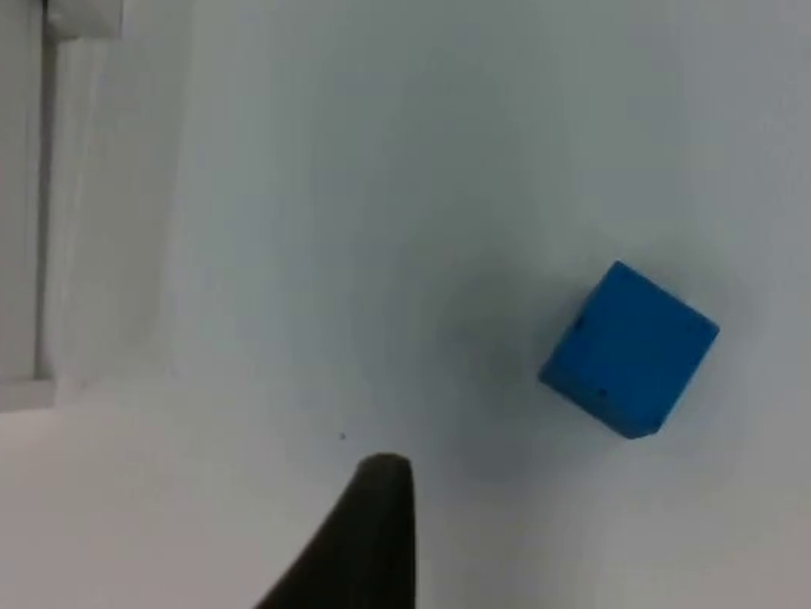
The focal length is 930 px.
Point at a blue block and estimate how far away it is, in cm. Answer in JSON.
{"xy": [627, 348], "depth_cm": 35.5}
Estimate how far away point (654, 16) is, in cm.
44.9
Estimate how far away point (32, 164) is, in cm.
39.9
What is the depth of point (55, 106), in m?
0.428
